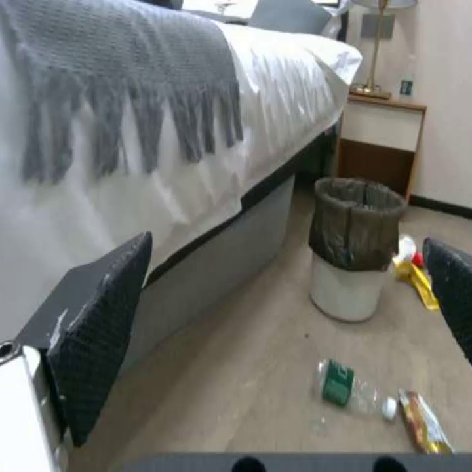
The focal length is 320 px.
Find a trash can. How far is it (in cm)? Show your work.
Location: (353, 235)
Opposite edges: (310, 245), (393, 254)
Span in pixels = √((393 - 310)² + (254 - 245)²) = 83 px
Real span ≈ 21.5 cm
Depth = focal length × real span / span in pixels = 320 × 21.5 / 83 = 82.9 cm
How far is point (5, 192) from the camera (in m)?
0.287
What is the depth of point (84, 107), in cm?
34.8
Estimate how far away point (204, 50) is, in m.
0.555
